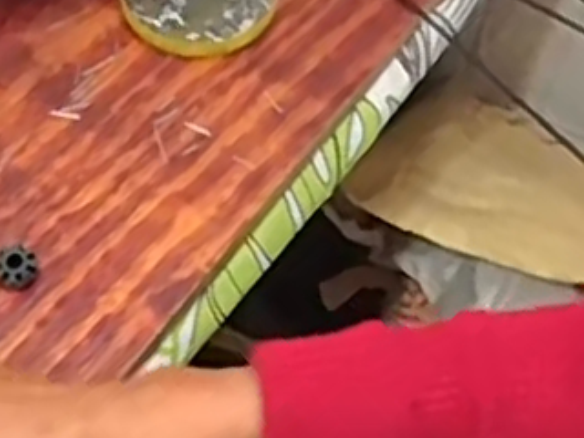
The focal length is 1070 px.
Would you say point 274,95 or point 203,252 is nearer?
point 203,252

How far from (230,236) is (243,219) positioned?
0.012 metres

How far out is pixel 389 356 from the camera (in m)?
0.360

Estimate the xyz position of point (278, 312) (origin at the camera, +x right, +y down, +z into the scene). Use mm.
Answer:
(-14, 97, 1111)

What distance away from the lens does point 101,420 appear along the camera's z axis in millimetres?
345

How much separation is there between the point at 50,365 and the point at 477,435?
0.198m

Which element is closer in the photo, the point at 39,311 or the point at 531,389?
the point at 531,389

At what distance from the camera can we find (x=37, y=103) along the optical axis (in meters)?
0.540

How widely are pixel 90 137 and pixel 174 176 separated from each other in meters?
0.048

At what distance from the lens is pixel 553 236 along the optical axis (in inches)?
29.66

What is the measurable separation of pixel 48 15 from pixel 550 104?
554mm

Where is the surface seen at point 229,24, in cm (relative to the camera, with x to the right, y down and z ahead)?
(-3.4, -10.3, 57.1)

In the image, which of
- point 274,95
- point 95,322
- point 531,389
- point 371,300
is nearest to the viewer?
point 531,389

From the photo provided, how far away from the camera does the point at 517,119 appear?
95.0cm

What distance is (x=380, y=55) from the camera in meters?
0.585

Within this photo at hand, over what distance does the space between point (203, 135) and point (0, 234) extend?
0.113 m

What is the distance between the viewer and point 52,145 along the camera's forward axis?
0.525 m

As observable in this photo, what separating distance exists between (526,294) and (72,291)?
38.2 cm

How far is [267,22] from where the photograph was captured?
22.67 inches

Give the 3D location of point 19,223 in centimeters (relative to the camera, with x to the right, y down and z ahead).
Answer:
(-12.9, 0.2, 49.6)

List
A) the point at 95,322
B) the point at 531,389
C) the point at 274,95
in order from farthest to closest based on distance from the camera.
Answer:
the point at 274,95 → the point at 95,322 → the point at 531,389

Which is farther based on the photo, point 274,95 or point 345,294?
point 345,294

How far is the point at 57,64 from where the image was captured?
55.4cm
